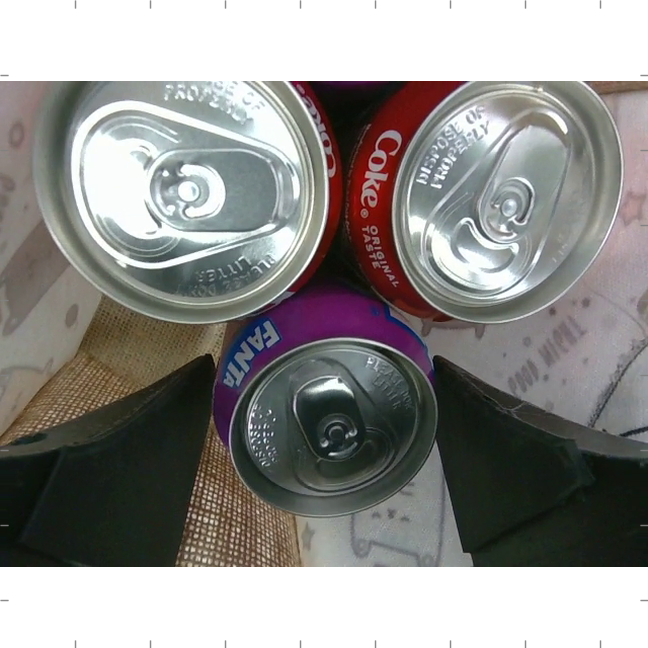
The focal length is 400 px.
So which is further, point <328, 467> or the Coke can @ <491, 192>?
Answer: Point <328, 467>
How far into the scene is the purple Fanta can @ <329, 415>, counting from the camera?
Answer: 3.8 inches
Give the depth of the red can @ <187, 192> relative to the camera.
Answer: 2.9 inches
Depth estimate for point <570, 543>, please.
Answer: 2.7 inches
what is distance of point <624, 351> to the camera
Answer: 9.7 inches
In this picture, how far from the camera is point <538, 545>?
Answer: 3.1 inches
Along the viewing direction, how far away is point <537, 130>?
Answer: 3.1 inches
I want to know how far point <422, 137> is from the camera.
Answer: 3.1 inches
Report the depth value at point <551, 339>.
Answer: 9.3 inches
